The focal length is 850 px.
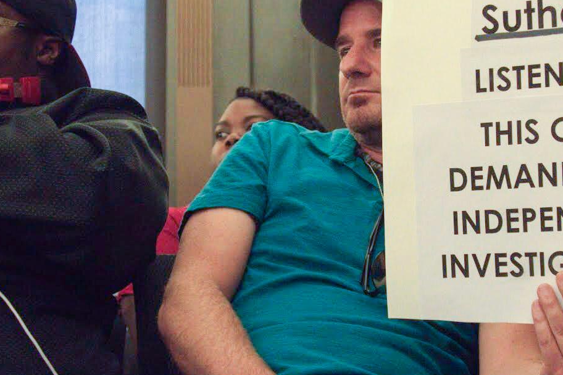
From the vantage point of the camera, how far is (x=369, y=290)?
4.42 ft

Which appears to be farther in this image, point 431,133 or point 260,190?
point 260,190

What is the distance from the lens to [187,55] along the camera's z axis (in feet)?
15.9

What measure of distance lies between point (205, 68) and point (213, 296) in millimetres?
3620

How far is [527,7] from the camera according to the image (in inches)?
38.0

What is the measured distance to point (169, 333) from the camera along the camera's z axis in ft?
4.39

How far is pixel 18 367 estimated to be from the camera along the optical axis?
1.29m

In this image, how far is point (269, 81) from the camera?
487cm

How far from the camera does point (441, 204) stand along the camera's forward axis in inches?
38.7

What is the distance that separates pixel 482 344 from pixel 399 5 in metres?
0.55

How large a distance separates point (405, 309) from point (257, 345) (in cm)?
40

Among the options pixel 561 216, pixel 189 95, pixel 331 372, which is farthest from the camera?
pixel 189 95

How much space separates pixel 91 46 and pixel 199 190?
3.49 ft

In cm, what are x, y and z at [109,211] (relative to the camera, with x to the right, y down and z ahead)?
(-27, 4, 136)

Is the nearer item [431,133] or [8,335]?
[431,133]

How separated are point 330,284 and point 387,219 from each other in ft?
1.26

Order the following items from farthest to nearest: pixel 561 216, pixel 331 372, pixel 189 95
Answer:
pixel 189 95
pixel 331 372
pixel 561 216

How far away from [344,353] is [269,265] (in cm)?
21

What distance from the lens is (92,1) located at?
5.03 m

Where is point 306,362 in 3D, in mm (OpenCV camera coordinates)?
(38, 260, 1276)

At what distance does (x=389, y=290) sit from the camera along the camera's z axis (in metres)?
1.00

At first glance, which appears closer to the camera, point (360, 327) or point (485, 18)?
point (485, 18)

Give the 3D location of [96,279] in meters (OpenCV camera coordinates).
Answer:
(-0.29, 0.15, 1.39)
